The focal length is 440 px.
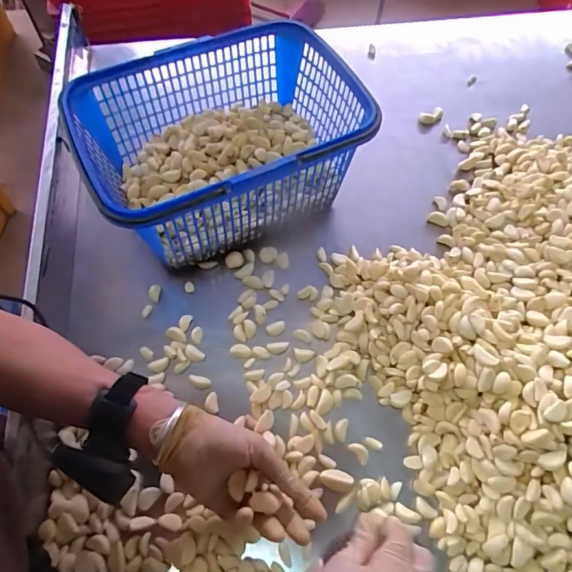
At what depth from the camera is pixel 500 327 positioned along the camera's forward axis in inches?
18.53

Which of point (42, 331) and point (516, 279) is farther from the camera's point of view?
point (516, 279)

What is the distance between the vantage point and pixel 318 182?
1.880 feet

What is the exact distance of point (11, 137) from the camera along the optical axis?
1.902 meters

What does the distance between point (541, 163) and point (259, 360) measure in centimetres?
49.0

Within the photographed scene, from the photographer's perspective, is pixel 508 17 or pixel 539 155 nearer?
pixel 539 155

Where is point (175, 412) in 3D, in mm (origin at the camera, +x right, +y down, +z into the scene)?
(-100, 114, 392)

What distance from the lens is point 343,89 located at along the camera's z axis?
1.823ft

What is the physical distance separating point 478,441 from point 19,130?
218.7cm

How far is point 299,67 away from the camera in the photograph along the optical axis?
617 mm

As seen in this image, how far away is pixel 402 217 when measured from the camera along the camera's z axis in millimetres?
647

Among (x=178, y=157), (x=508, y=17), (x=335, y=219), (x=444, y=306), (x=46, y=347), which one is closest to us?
(x=46, y=347)

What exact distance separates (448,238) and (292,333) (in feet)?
0.855

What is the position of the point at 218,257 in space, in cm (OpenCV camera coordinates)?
(-9.0, -3.9, 58.6)

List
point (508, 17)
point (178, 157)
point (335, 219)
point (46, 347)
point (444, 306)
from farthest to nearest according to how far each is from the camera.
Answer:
point (508, 17) → point (335, 219) → point (178, 157) → point (444, 306) → point (46, 347)

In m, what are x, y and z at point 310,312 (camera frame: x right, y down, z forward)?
(0.031, 0.034, 0.556)

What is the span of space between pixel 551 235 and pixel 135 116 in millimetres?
567

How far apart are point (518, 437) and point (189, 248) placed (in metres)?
0.409

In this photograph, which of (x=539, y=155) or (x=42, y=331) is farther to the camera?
(x=539, y=155)

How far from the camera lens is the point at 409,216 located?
0.647m

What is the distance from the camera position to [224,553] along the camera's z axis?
0.429 metres

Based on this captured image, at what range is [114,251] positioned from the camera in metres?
0.596

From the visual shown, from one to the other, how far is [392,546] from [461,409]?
17.0cm
